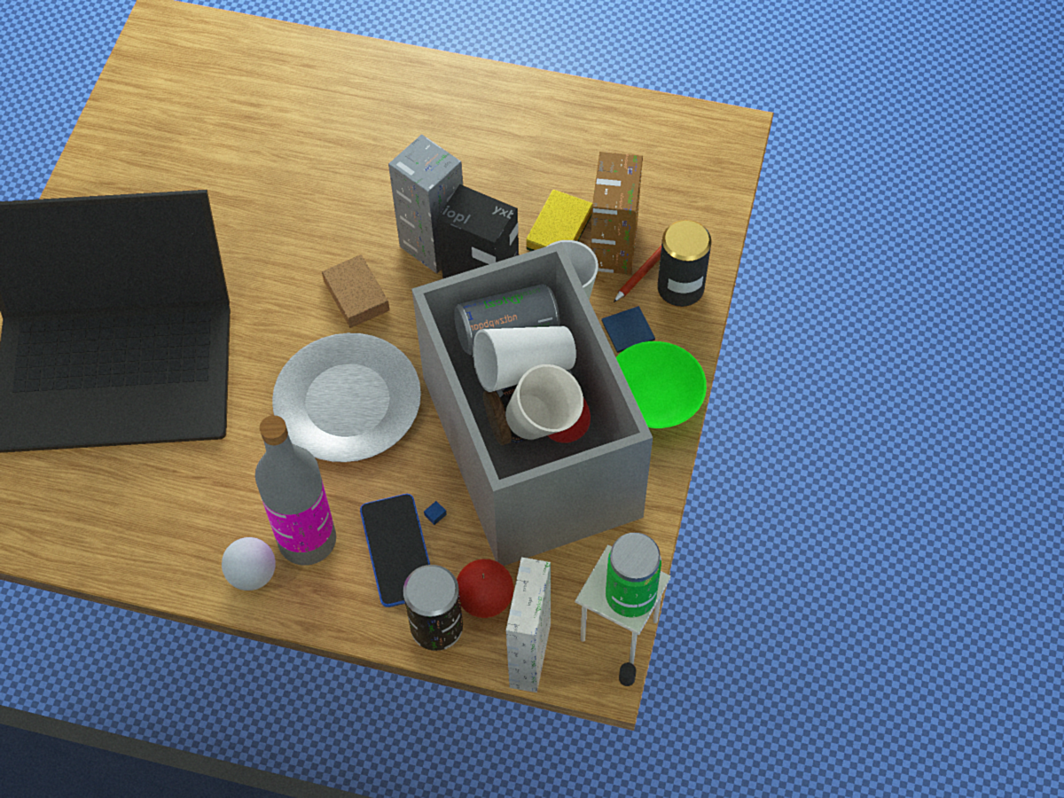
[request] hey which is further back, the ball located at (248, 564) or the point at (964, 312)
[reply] The point at (964, 312)
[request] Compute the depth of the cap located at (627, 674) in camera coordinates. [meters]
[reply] Approx. 1.99 m
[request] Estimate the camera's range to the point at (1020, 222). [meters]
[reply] Approx. 3.13 m
